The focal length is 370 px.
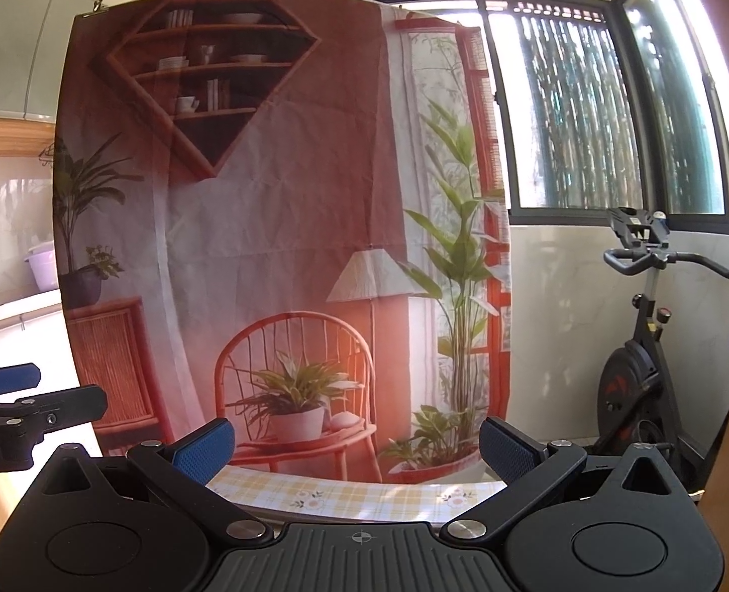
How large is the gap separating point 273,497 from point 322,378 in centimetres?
33.2

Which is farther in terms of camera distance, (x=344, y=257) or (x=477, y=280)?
(x=477, y=280)

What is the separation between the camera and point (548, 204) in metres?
1.51

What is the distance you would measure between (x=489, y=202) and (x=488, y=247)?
13.7 centimetres

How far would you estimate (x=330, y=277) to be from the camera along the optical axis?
879 millimetres

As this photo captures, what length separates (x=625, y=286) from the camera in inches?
52.48

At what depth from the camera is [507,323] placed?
1.13 metres

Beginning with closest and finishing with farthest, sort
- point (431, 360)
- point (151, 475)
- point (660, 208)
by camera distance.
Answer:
point (151, 475), point (431, 360), point (660, 208)

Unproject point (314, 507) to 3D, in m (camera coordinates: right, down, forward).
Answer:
(-0.091, 0.384, 0.602)

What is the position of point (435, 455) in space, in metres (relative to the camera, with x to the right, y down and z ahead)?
(0.222, 0.487, 1.071)

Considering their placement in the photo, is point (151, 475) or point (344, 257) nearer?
point (151, 475)

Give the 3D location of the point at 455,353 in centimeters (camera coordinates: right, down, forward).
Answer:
(26.3, 16.4, 105.4)

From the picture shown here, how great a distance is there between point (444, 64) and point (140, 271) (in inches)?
39.24

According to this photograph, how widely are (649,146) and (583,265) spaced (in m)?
0.74

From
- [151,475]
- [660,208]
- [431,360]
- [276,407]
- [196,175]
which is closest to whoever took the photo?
[151,475]

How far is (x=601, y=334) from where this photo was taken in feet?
4.56

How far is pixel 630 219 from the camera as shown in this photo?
3.497ft

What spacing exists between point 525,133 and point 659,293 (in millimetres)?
912

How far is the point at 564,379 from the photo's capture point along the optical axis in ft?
4.78

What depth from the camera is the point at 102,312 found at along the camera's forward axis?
2.201 ft

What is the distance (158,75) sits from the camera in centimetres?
66.5

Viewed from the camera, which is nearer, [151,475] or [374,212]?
[151,475]

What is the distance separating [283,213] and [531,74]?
1.45m
